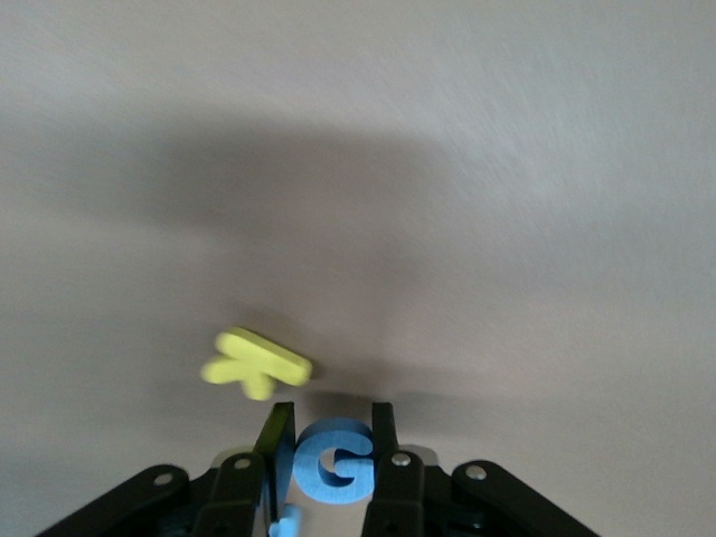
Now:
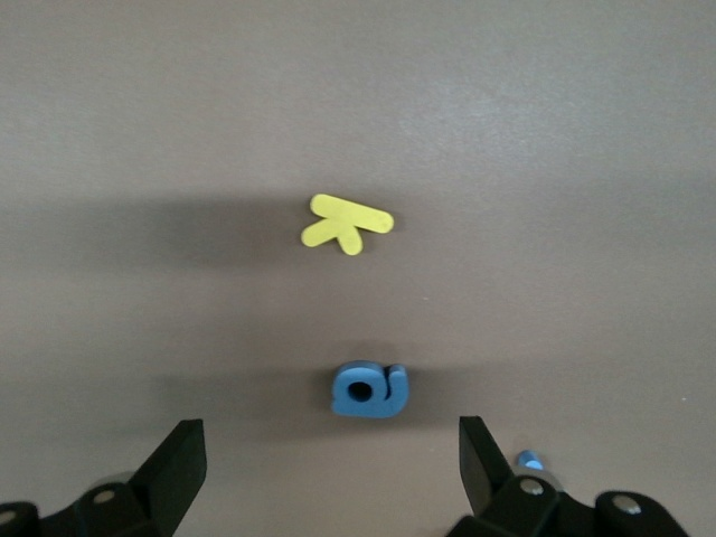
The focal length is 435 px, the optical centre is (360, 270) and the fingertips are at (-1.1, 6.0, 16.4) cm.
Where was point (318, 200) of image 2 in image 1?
[226, 339]
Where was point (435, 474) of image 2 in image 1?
out of view
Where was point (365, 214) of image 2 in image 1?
[276, 362]
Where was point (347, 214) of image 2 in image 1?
[257, 358]
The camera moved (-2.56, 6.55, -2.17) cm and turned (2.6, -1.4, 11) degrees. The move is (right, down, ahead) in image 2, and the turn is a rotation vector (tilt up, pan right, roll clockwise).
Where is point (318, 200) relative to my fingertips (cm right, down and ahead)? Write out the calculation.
Match in image 1: (226, 339)
Lens distortion: small
With the camera's turn undone = (226, 339) rotated by (-2.6, 1.4, -11) degrees = (254, 382)
Disparity in y = 382 − 200 = 182 px
Pixels from centre = 382 − 270 = 112 px
Depth = (focal length × move down − pixels from centre × move ahead) / disparity = (435 × 6.55 − 112 × (-2.17)) / 182 = (2849.25 − (-243.04)) / 182 = 3092.29 / 182 = 17.0 cm
Right of the camera = (x − centre x) × depth / focal length = (318 − 360) × 17.0 / 435 = -1.6 cm
Down from the camera = (y − centre y) × depth / focal length = (200 − 270) × 17.0 / 435 = -2.7 cm
From the fingertips = (right, down, depth) − fingertips = (-1.6, -2.7, 17.0) − (-1.1, 6.0, 16.4) = (-0.5, -8.7, 0.6) cm
Between the fingers? no
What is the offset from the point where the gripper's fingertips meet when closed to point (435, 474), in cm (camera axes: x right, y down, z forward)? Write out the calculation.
Match in image 1: out of view, so can't triangulate
Depth ≈ 20.7 cm
Right of the camera = (x − centre x) × depth / focal length = (435 − 360) × 20.7 / 435 = 3.6 cm
Down from the camera = (y − centre y) × depth / focal length = (474 − 270) × 20.7 / 435 = 9.7 cm
From the fingertips = (right, down, depth) − fingertips = (3.6, 9.7, 20.7) − (-1.1, 6.0, 16.4) = (4.7, 3.7, 4.3) cm
Between the fingers? no
